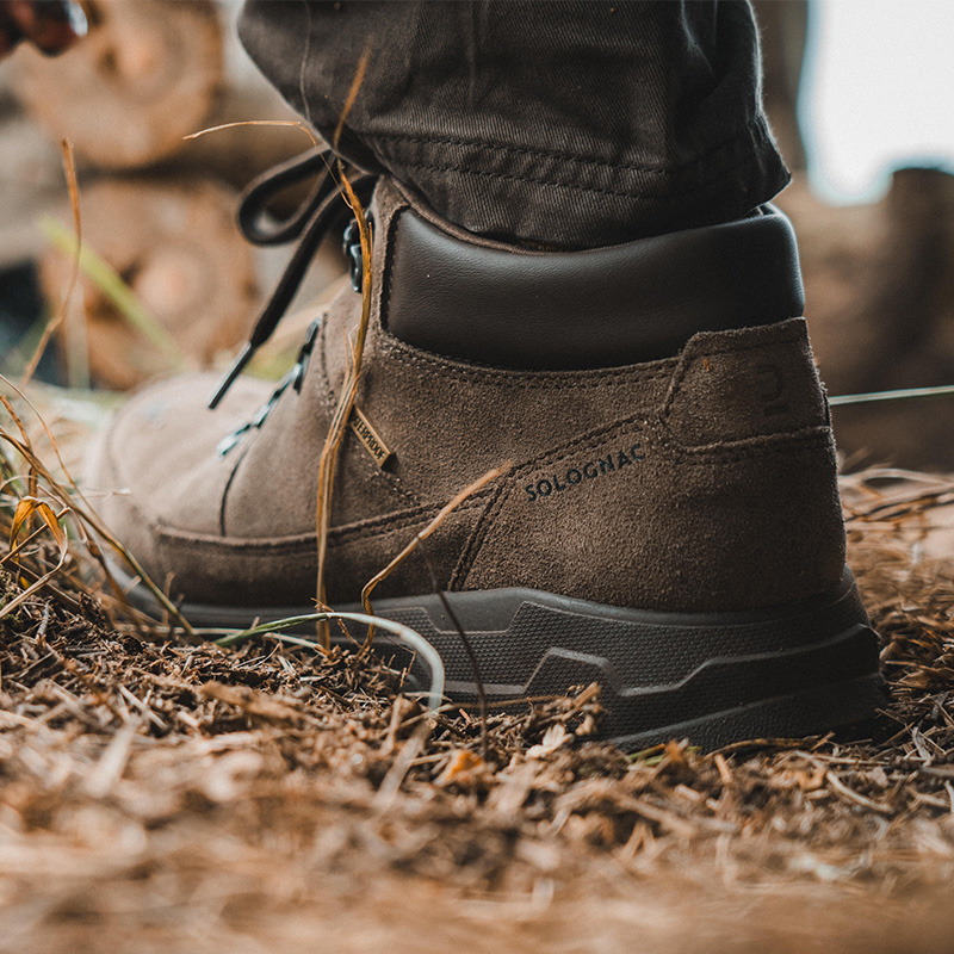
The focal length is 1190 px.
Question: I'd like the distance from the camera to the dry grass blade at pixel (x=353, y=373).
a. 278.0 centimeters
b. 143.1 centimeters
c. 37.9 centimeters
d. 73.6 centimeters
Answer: c.

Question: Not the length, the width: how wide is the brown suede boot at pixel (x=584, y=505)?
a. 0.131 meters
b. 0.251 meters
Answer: a.

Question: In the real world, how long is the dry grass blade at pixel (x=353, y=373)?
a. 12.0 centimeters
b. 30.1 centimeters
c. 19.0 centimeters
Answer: c.

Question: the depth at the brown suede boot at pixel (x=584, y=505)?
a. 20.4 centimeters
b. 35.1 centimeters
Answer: b.

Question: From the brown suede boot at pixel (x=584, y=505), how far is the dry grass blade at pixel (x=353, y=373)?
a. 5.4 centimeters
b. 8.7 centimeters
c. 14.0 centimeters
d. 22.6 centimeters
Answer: b.

